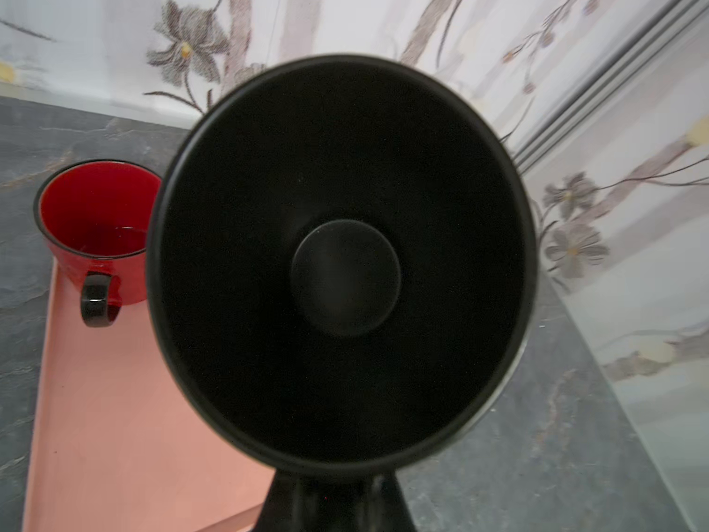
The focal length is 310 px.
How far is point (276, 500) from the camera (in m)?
0.062
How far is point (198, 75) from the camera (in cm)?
41.7
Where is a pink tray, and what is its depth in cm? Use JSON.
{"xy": [134, 472], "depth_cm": 23.1}
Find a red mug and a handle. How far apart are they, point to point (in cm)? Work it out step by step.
Red mug: at (93, 205), depth ≈ 26.8 cm
Handle: at (312, 509), depth ≈ 6.1 cm
Offset in the image plane ≈ 22.1 cm
Depth offset = 26.8 − 6.1 = 20.7 cm
Straight-line distance = √(offset in the image plane² + depth offset²) = √(22.1² + 20.7²) = 30.3 cm
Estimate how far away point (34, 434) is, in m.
0.213
